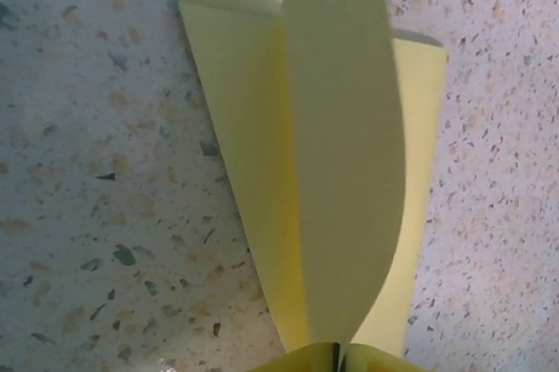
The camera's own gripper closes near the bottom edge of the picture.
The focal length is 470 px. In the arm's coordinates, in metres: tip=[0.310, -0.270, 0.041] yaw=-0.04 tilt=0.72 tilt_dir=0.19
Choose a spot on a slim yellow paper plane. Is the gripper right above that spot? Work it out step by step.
Slim yellow paper plane: pixel (334, 148)
Spot straight below the gripper: (263, 308)
Offset right in the image ≈ 0.006 m
Offset up in the image ≈ 0.042 m
Image right, in the arm's axes = (cos(yaw), sin(yaw)) = (cos(-0.04), sin(-0.04)) = (0.999, -0.040)
Image up, in the arm's axes = (-sin(yaw), cos(yaw)) = (0.040, 0.999)
Move = offset right × image right + offset up × image up = 0.006 × (0.999, -0.040) + 0.042 × (0.040, 0.999) = (0.008, 0.042) m
New position = tip + move = (0.310, -0.270) + (0.008, 0.042) = (0.318, -0.228) m
Distance to move = √(0.008² + 0.042²) = 0.043 m
Lined up (within 0.02 m)? 0.043 ≥ 0.02, so no
